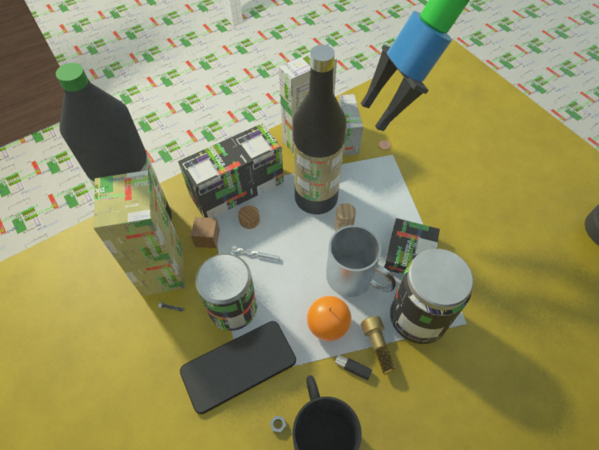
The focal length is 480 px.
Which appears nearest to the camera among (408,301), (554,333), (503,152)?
(408,301)

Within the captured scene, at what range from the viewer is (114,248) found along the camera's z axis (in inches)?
24.19

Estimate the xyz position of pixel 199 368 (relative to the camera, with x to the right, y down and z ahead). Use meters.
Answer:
(-0.141, 0.201, 0.672)

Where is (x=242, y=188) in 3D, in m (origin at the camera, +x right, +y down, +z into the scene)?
(-0.094, -0.061, 0.797)

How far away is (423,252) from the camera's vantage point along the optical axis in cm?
61.6

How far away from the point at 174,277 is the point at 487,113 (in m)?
0.67

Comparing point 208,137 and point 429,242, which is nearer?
point 429,242

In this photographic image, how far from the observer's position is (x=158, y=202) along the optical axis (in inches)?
25.46

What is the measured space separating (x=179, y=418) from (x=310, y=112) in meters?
0.45

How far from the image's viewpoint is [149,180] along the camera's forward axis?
0.61 metres

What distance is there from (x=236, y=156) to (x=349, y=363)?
361mm

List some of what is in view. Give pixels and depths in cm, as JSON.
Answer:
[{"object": "cylinder", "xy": [344, 215], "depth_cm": 75.5}, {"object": "bottle", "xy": [100, 130], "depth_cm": 58.9}, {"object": "phone", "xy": [237, 367], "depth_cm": 67.2}, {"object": "mug", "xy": [355, 256], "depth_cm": 76.9}]

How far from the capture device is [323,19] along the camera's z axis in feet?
6.96

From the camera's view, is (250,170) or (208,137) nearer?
(250,170)

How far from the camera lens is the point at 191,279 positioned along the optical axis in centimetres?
75.5

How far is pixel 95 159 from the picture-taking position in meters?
0.61

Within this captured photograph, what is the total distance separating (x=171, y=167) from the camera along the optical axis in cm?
168.5

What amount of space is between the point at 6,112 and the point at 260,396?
150.8 centimetres
